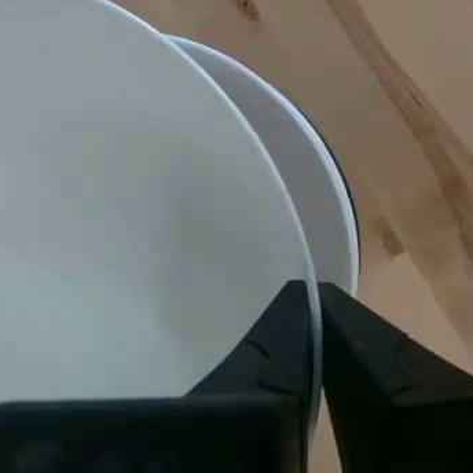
1. How far should you strafe to line up with the white bowl located at (74, 250)?
left: 7.2 cm
2. Tell me how far into the scene the white bowl located at (74, 250) sits, measured from the camera.
roughly 13.3 cm
3. Seen from my wrist camera, is the white bowl located at (74, 250) above or below my line, and how far?
up: 0.1 cm
